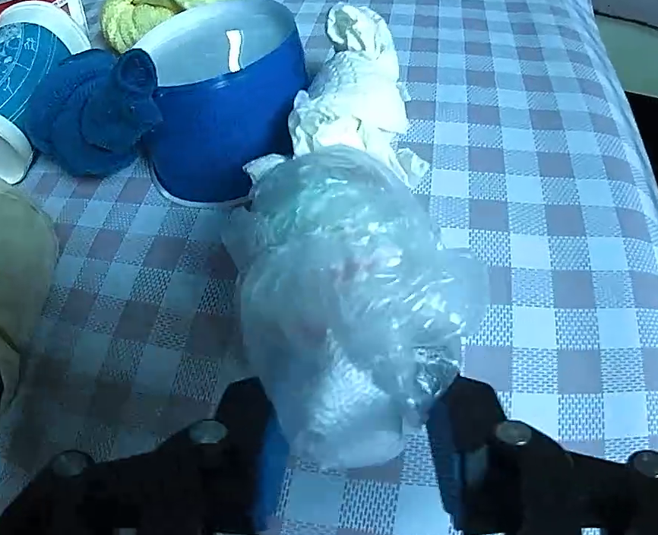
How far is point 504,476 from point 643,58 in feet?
1.781

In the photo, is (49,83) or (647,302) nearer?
(647,302)

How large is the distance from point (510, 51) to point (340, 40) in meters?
0.115

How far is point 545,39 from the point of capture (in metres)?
0.222

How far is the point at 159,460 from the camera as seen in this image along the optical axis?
3.12 inches

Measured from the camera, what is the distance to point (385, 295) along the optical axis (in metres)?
0.093

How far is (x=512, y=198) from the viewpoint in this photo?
164 millimetres

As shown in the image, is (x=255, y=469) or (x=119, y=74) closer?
(x=255, y=469)

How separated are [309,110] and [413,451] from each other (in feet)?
0.369

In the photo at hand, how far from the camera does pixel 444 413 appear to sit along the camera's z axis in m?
0.092

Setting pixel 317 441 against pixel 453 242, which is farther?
pixel 453 242

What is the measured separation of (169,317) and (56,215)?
0.290 ft

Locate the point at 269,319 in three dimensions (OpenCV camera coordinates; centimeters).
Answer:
(-1.3, 1.1, 10.1)

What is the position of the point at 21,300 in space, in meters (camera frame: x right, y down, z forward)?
(-0.110, 0.014, 0.141)

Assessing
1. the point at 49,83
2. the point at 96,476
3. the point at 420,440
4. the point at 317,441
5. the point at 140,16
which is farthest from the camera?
the point at 140,16

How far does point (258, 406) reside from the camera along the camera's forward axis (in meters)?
0.096

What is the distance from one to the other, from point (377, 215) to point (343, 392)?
4.1 centimetres

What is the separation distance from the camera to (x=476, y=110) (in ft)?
0.633

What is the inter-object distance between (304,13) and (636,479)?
0.287 meters

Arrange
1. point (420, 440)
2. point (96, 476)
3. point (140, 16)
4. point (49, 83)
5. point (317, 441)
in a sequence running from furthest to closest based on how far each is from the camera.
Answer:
point (140, 16), point (49, 83), point (420, 440), point (317, 441), point (96, 476)

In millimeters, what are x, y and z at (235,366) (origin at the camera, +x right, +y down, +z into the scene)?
(-29, 31, 142)

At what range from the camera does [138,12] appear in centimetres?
21.8

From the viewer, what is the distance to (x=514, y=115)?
0.622ft
